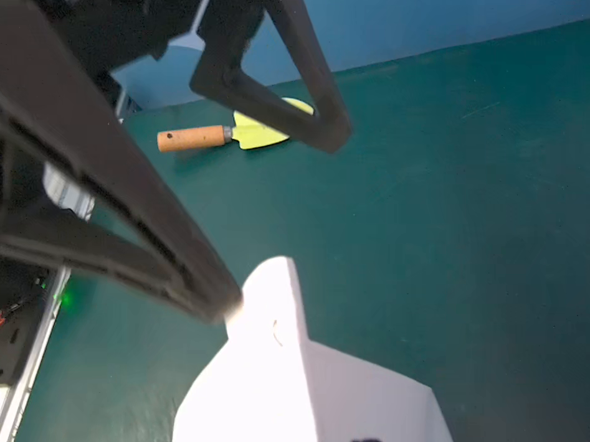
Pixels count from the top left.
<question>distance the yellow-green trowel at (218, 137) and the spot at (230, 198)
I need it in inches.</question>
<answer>3.3 inches</answer>
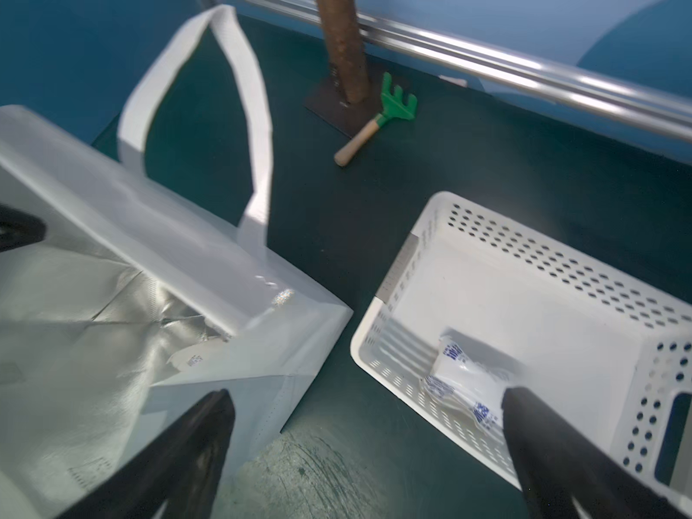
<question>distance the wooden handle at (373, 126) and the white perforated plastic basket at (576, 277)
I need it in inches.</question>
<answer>13.9 inches</answer>
